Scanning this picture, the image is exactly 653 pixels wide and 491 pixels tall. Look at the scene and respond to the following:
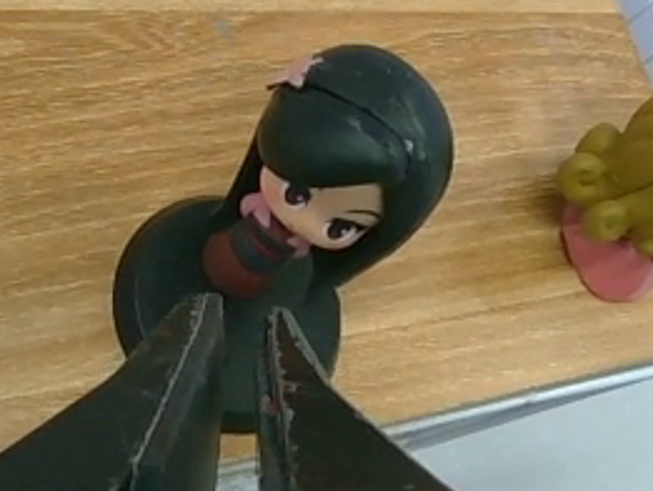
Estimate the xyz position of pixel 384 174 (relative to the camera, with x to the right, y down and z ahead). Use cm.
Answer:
(0.9, -1.1, 15.0)

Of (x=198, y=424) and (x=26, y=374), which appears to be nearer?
(x=198, y=424)

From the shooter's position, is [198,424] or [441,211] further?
[441,211]

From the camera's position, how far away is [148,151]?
0.19m

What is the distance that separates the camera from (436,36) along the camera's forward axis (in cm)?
24.4

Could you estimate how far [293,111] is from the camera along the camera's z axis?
150 mm

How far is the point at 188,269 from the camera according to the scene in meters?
0.18

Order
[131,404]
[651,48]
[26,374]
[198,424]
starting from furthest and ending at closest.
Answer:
[651,48] → [26,374] → [198,424] → [131,404]

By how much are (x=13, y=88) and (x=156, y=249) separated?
42 mm

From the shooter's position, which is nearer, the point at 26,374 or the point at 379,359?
the point at 26,374

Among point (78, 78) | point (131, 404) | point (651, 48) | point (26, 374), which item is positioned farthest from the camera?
point (651, 48)

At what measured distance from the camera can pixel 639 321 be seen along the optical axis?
0.24m

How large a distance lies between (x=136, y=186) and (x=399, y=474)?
119 mm

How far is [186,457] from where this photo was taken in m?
0.12

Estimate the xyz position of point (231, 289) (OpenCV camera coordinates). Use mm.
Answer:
(-18, 8, 183)

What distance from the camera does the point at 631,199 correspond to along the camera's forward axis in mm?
215

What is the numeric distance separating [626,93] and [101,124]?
14.9cm

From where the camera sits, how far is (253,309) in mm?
184

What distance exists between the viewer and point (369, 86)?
15.1 cm

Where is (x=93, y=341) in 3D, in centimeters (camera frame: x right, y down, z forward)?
(-4.2, 1.7, 17.5)

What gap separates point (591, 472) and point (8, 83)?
2.149 feet

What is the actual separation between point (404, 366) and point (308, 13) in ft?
0.28

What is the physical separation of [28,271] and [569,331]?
0.405 feet
